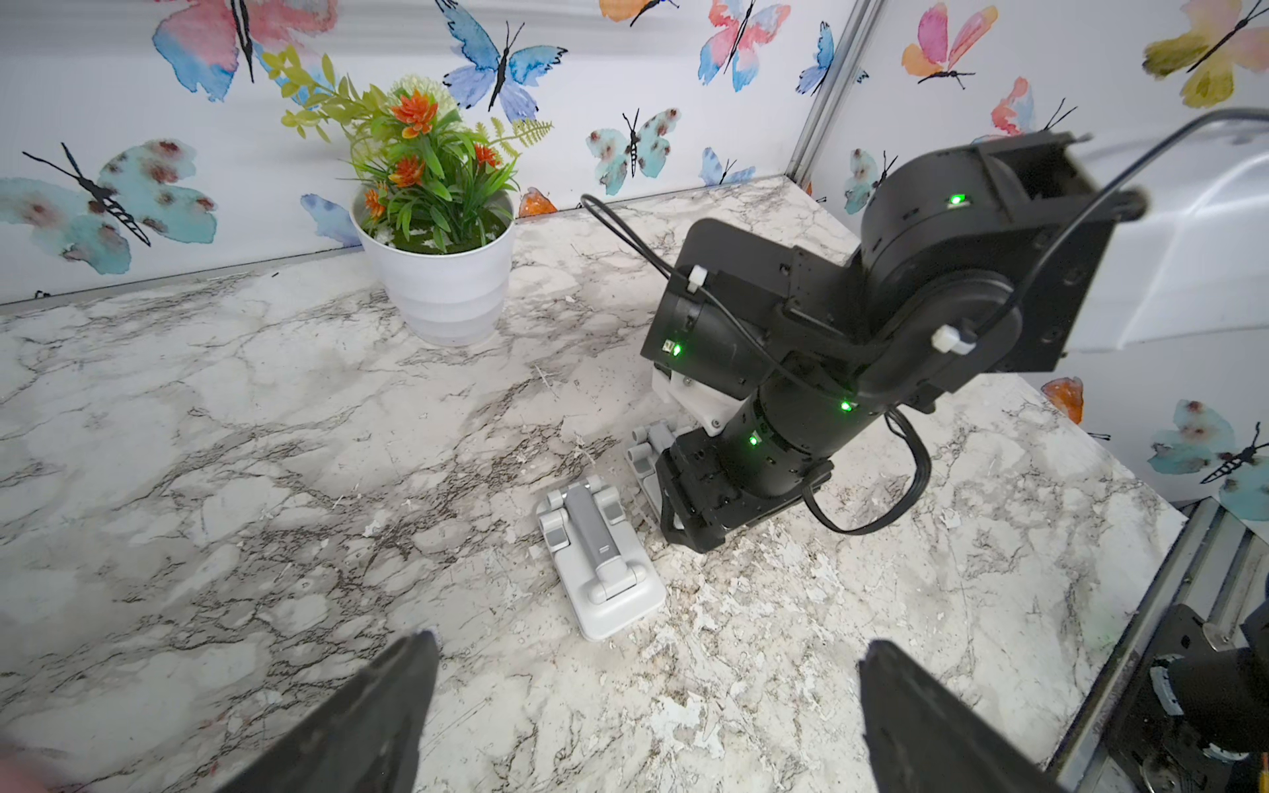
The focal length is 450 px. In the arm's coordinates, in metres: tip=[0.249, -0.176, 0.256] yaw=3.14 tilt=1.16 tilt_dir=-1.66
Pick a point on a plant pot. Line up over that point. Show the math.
Plant pot: at (447, 290)
Going straight down, the gripper lands at: (567, 746)
Gap right in the picture ≈ -0.133 m
Gap up in the picture ≈ 0.284 m
Picture right, in the arm's axes = (cos(yaw), sin(yaw)) = (cos(3.14), sin(3.14)) = (-1.000, 0.002)
Picture up, in the arm's axes = (-sin(yaw), cos(yaw)) = (-0.002, -1.000)
Move = gap right × picture right + gap up × picture up = -0.133 × (-1.000, 0.002) + 0.284 × (-0.002, -1.000) = (0.132, -0.284) m
Goal = tip + move = (0.249, -0.176) + (0.132, -0.284) = (0.381, -0.460) m
Distance to move = √(0.132² + (-0.284)²) = 0.313 m
Lined up to begin with (within 0.02 m)? 0.313 ≥ 0.02, so no
